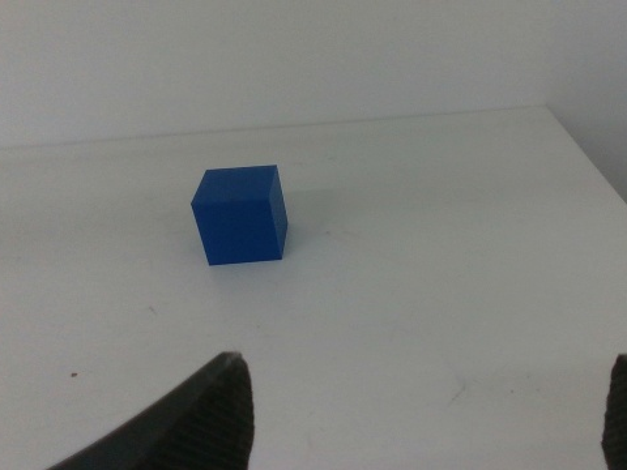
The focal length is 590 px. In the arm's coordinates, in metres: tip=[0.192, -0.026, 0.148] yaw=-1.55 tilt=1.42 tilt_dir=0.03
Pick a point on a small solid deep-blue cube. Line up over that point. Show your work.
Small solid deep-blue cube: at (241, 214)
Where the gripper would land: below the picture
Error right in the picture ≈ -0.117 m
Error up in the picture ≈ 0.260 m
Picture right, in the arm's axes = (cos(yaw), sin(yaw)) = (cos(-1.55), sin(-1.55)) = (0.021, -1.000)
Picture up, in the arm's axes = (-sin(yaw), cos(yaw)) = (1.000, 0.021)
Move = error right × picture right + error up × picture up = -0.117 × (0.021, -1.000) + 0.260 × (1.000, 0.021) = (0.258, 0.122) m
Target = tip + move = (0.192, -0.026) + (0.258, 0.122) = (0.450, 0.096) m
Distance to move = √(0.258² + 0.122²) = 0.285 m
Lined up before moving (within 0.02 m)? 0.285 ≥ 0.02, so no
